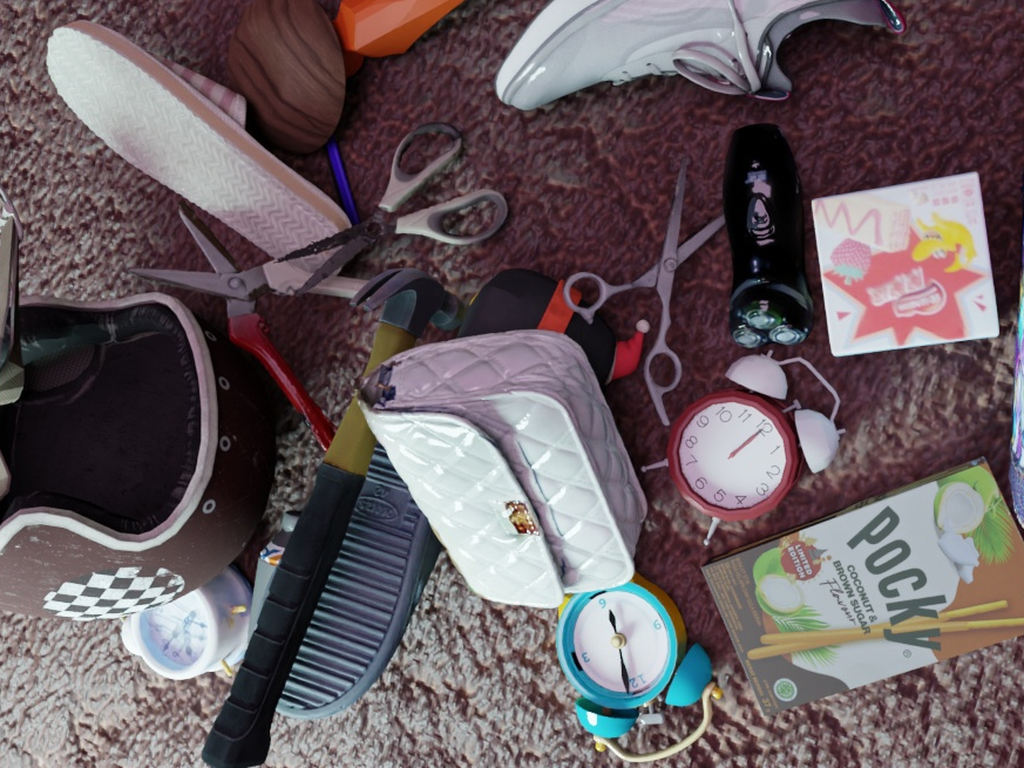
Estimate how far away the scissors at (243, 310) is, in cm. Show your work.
Edge pixels: (130, 267), (329, 448)
Actual size across the line of sight ≈ 18.5 cm
Size in pixels = √((329 - 130)² + (448 - 267)²) = 269 px
Focal length ≈ 1080 px
Distance from the camera = focal length · actual size / size in pixels = 1080 · 18.5 / 269 = 74.3 cm
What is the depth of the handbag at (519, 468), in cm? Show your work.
Edge pixels: (449, 340), (555, 608)
Actual size across the line of sight ≈ 18.1 cm
Size in pixels = √((555 - 449)² + (608 - 340)²) = 288 px
Distance from the camera = focal length · actual size / size in pixels = 1080 · 18.1 / 288 = 67.9 cm
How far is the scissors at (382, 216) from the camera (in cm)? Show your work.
Edge pixels: (273, 263), (460, 133)
Actual size across the line of sight ≈ 15.8 cm
Size in pixels = √((460 - 273)² + (263 - 133)²) = 228 px
Distance from the camera = focal length · actual size / size in pixels = 1080 · 15.8 / 228 = 74.8 cm
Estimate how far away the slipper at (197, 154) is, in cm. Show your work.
Edge pixels: (47, 41), (339, 231)
Actual size across the line of sight ≈ 25.6 cm
Size in pixels = √((339 - 47)² + (231 - 41)²) = 348 px
Distance from the camera = focal length · actual size / size in pixels = 1080 · 25.6 / 348 = 79.4 cm
